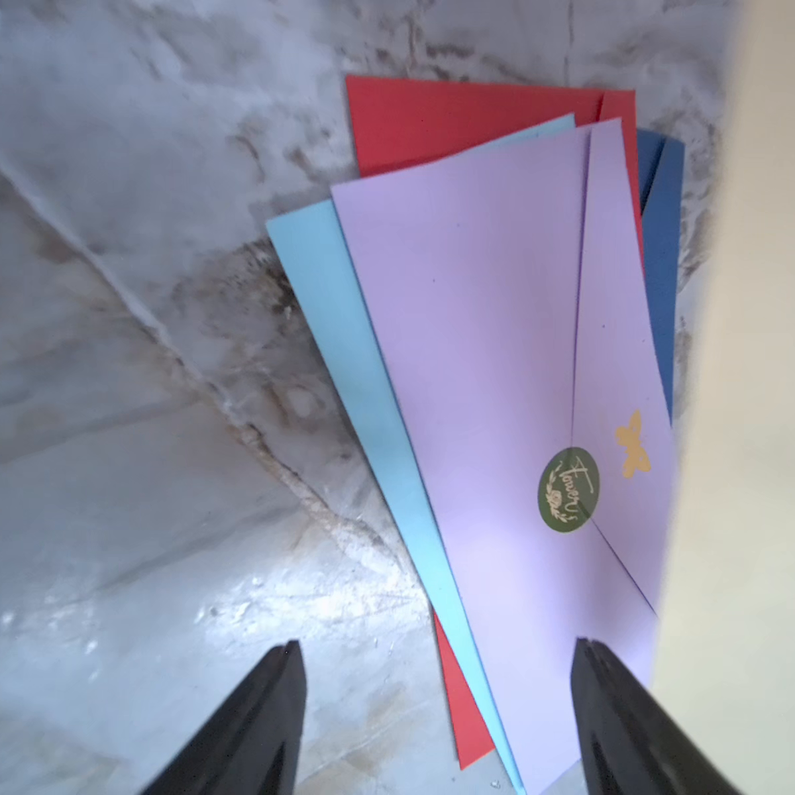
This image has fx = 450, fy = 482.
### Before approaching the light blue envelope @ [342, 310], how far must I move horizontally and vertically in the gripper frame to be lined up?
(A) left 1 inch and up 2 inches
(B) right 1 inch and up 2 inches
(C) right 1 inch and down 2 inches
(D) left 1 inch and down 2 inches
(A)

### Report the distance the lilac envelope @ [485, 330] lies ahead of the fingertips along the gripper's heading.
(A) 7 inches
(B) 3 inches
(B)

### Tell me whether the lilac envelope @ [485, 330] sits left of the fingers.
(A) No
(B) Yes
(A)

